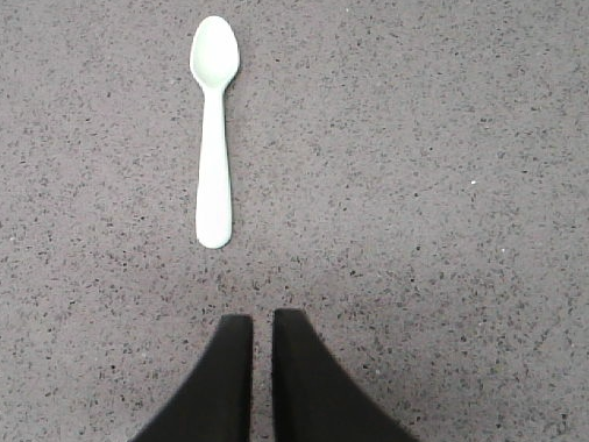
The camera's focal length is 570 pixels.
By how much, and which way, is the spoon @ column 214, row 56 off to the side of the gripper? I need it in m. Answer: left by 0.025 m
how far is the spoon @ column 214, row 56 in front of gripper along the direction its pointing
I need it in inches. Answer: 11.4 in
